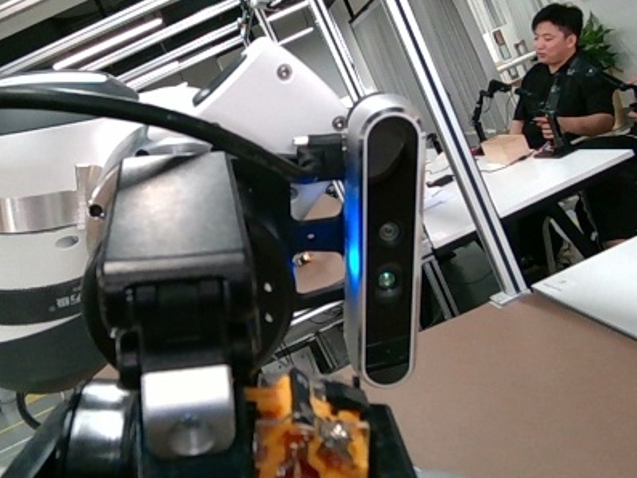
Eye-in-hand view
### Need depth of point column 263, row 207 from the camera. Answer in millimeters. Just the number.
247

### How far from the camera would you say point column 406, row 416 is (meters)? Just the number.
1.044

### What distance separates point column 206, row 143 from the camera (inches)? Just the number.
8.6

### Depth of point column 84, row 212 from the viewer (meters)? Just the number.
0.267

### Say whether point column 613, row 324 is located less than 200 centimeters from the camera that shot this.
yes

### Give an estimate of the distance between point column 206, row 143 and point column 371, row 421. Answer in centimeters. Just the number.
11.7

